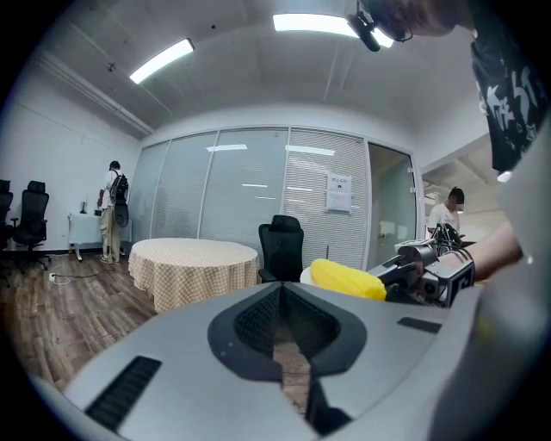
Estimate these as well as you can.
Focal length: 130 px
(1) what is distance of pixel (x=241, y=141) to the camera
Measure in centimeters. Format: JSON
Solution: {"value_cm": 166}
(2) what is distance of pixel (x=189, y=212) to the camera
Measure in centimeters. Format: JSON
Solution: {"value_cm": 164}
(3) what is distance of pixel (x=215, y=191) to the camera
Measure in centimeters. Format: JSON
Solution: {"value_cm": 163}
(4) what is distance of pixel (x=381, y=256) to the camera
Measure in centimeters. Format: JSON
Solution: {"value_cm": 141}
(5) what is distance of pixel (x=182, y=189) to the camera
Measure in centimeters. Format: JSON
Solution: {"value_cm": 168}
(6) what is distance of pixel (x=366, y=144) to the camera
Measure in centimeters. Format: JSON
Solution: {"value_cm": 149}
